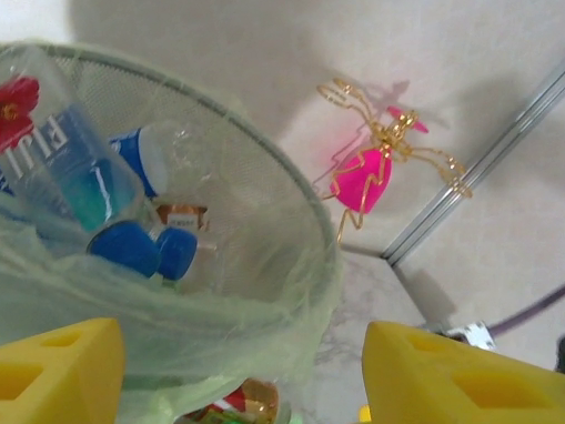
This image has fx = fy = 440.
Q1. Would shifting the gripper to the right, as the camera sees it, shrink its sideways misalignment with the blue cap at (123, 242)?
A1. no

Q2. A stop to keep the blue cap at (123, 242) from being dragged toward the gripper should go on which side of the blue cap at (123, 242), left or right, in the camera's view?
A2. right

